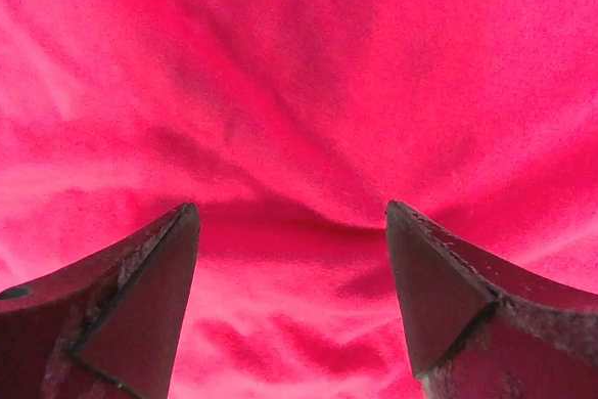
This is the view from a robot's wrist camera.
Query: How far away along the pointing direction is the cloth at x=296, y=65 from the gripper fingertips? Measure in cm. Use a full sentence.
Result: Looking down the gripper's axis, the fingertips are behind the cloth at x=296, y=65 by 3.9 cm.
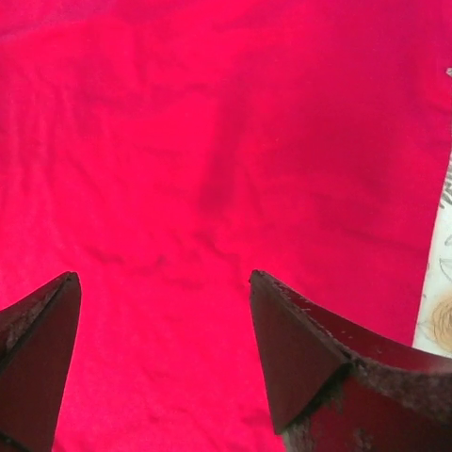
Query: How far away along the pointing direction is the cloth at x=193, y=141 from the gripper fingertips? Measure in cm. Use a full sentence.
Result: Looking down the gripper's axis, the fingertips are behind the cloth at x=193, y=141 by 18.1 cm.
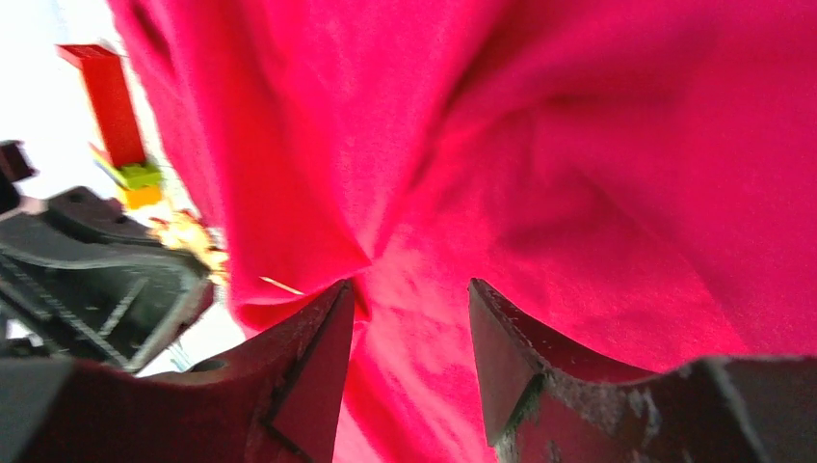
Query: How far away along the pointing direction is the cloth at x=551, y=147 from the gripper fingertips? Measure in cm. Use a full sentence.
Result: Looking down the gripper's axis, the fingertips are behind the cloth at x=551, y=147 by 1.9 cm.
